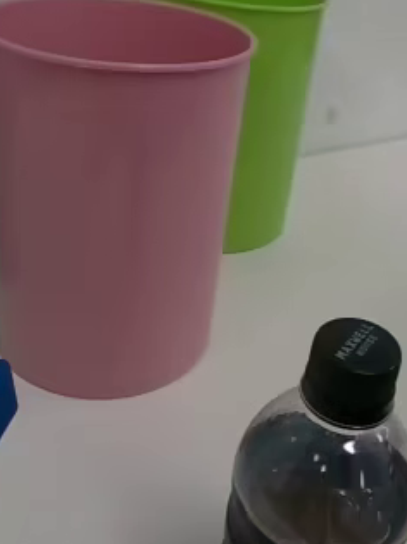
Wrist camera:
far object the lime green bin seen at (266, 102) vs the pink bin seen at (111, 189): the lime green bin
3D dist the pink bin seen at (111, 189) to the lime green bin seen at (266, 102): 21.6cm
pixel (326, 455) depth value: 23.1cm
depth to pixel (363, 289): 58.2cm
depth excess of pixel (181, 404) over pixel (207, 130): 8.2cm
